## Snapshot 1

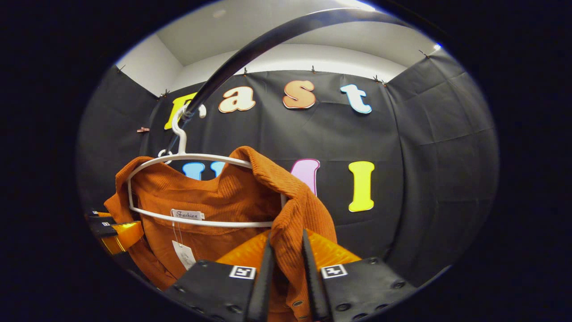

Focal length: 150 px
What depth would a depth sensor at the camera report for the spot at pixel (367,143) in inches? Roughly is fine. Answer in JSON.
{"answer_in": 28}
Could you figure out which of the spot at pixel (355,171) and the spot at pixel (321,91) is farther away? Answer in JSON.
{"answer": "spot at pixel (321,91)"}
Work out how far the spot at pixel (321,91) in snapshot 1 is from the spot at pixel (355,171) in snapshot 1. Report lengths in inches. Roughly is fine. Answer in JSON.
{"answer_in": 24}
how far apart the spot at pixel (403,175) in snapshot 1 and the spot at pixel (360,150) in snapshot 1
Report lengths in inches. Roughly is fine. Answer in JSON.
{"answer_in": 14}
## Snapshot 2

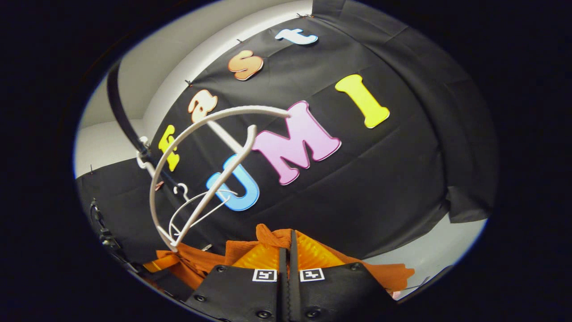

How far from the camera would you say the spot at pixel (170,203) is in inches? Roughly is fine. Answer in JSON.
{"answer_in": 33}
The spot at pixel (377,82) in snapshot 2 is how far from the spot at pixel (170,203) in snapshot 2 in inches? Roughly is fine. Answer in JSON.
{"answer_in": 65}
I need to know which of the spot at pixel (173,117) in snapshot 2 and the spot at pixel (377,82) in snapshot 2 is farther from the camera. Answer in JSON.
{"answer": "spot at pixel (173,117) in snapshot 2"}
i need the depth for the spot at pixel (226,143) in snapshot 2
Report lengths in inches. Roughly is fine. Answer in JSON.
{"answer_in": 27}
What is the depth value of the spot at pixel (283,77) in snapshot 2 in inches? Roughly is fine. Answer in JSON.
{"answer_in": 23}
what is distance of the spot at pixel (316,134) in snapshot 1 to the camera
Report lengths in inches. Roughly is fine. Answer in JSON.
{"answer_in": 28}
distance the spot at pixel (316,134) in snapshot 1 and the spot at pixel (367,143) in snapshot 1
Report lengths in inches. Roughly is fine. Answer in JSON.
{"answer_in": 12}
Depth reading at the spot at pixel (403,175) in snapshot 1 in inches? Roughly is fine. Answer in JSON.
{"answer_in": 26}
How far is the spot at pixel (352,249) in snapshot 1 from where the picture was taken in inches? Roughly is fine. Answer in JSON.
{"answer_in": 22}
